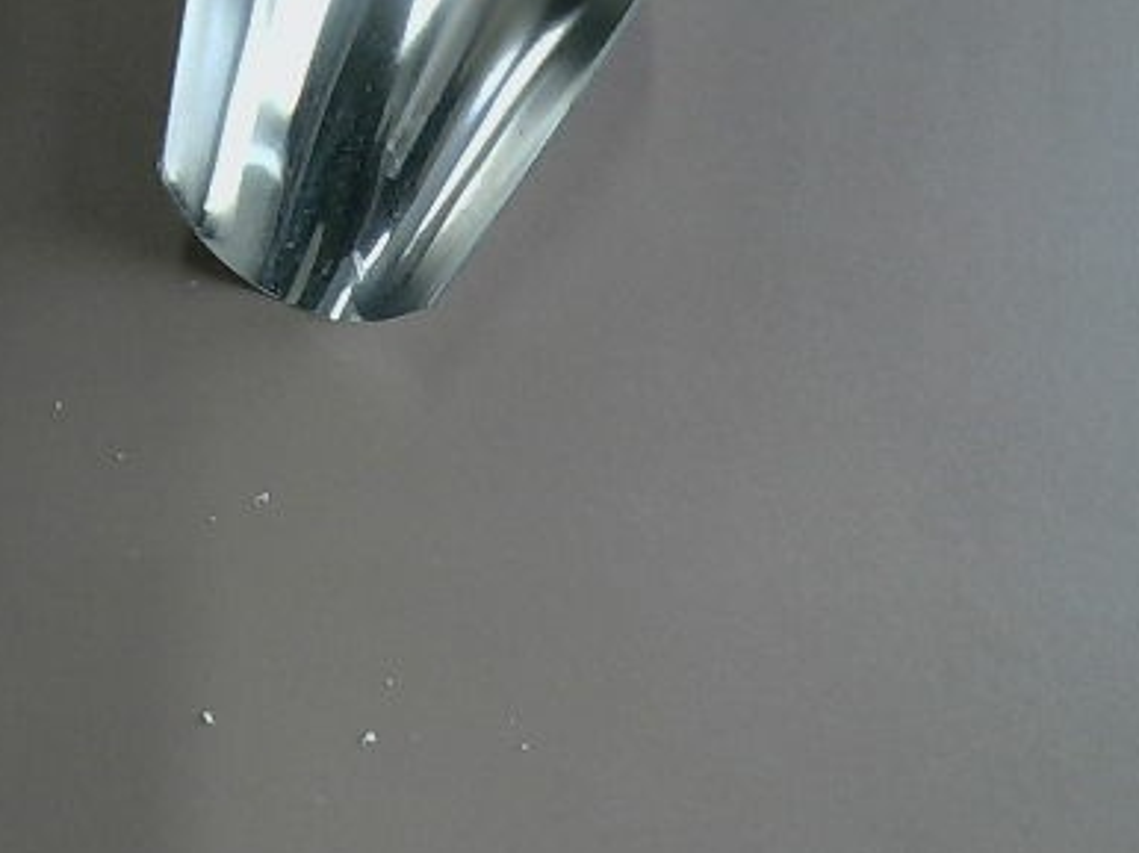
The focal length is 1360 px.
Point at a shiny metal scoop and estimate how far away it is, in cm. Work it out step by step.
Position in the image: (449, 45)
Edge pixels: (183, 27), (582, 87)
Size in pixels = √((582 − 183)² + (87 − 27)²) = 403 px
Real size ≈ 9.2 cm
Depth = focal length × real size ÷ size in pixels = 1360 × 9.2 ÷ 403 = 31.0 cm
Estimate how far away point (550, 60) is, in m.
0.318
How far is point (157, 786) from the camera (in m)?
0.334
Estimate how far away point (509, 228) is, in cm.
33.1
